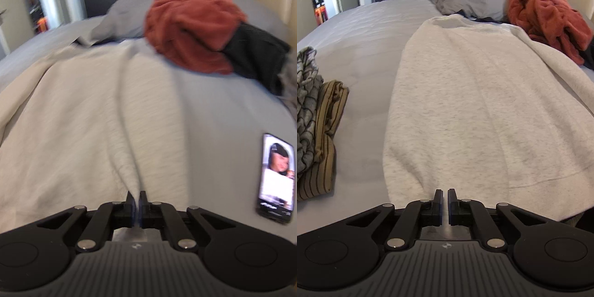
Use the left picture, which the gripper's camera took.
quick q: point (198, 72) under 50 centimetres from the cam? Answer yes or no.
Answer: Yes
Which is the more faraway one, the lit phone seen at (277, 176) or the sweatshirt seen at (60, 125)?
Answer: The sweatshirt
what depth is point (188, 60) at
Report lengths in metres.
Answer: 0.382 metres
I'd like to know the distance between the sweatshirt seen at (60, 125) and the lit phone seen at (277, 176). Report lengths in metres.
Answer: 0.375 metres
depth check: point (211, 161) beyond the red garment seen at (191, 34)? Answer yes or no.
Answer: No
